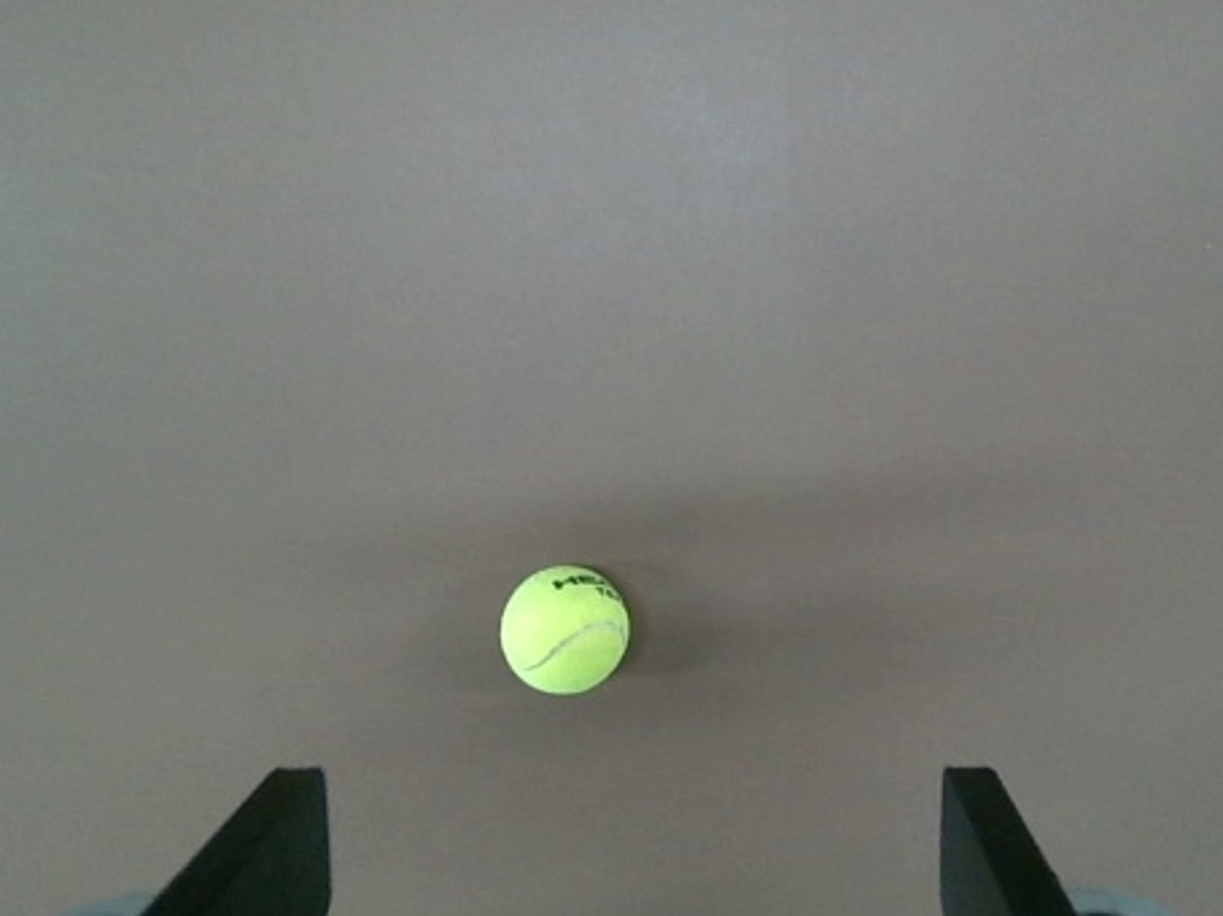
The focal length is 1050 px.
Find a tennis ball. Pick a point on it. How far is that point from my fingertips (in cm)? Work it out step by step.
Where the fingertips would meet: pixel (637, 786), depth ≈ 16.4 cm
Tennis ball: pixel (567, 620), depth ≈ 54.5 cm
Ahead = object depth - fingertip depth = 54.5 - 16.4 = 38.1 cm
Right of the fingertips ≈ -6.1 cm
Down from the fingertips ≈ 5.7 cm
Distance = sqrt(ahead^2 + right^2 + down^2) = sqrt(38.1^2 + (-6.1)^2 + 5.7^2) = 39.0 cm
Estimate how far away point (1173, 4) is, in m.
0.549
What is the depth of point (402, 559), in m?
0.582
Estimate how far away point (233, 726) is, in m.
0.593
